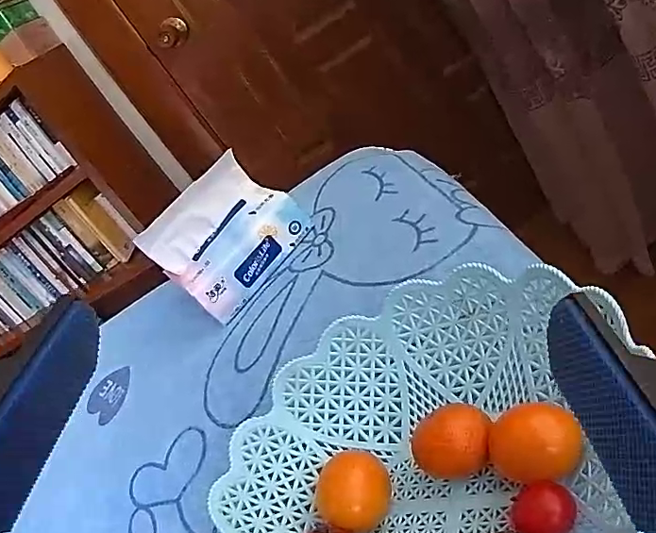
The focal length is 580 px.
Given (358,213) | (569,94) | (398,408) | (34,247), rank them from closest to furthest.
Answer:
1. (398,408)
2. (358,213)
3. (569,94)
4. (34,247)

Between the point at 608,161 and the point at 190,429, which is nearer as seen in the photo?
the point at 190,429

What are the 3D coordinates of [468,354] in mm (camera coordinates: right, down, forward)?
(74, 49, 304)

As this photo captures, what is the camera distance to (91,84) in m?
1.307

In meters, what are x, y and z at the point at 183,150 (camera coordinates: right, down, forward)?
(-0.369, -0.289, 1.429)

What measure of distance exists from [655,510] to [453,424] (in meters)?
0.187

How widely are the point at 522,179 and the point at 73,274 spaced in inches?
47.45

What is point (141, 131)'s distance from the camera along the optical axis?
1400mm

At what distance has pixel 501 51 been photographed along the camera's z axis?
0.900 meters

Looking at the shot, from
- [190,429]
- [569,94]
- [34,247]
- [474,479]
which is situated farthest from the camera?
[34,247]

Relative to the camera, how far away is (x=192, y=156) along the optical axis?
1.439m

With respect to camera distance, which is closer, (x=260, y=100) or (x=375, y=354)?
(x=375, y=354)

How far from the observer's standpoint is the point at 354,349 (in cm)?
32.6

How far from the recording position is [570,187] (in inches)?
40.93

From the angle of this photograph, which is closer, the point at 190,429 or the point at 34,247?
the point at 190,429

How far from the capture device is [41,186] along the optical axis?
4.263ft

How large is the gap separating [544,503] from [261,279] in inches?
13.72

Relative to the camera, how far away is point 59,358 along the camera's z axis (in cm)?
9.8

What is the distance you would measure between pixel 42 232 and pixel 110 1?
616mm

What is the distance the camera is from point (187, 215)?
52.1 cm

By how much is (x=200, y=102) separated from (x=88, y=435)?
1.031 metres

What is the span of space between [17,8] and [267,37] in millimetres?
627

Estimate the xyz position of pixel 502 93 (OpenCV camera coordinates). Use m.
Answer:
(0.342, -0.324, 1.054)
